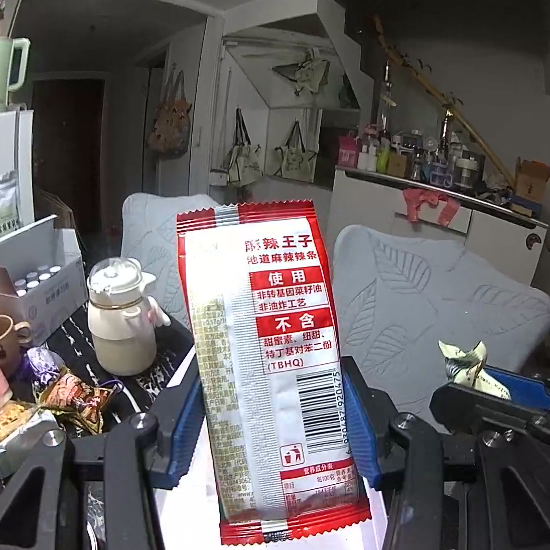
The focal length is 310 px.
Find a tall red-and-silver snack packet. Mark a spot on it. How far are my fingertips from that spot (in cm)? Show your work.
Where the fingertips would meet: at (269, 361), depth ≈ 13.1 cm
Tall red-and-silver snack packet: at (272, 369), depth ≈ 10.1 cm
Ahead = object depth - fingertip depth = 10.1 - 13.1 = -3.0 cm
Right of the fingertips ≈ 0.1 cm
Down from the fingertips ≈ -0.5 cm
Distance = √(ahead² + right² + down²) = √((-3.0)² + 0.1² + (-0.5)²) = 3.0 cm
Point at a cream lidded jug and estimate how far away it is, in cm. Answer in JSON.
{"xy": [121, 323], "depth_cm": 36.3}
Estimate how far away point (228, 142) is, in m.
1.884
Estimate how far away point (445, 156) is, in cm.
142.5
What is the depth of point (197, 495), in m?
0.255
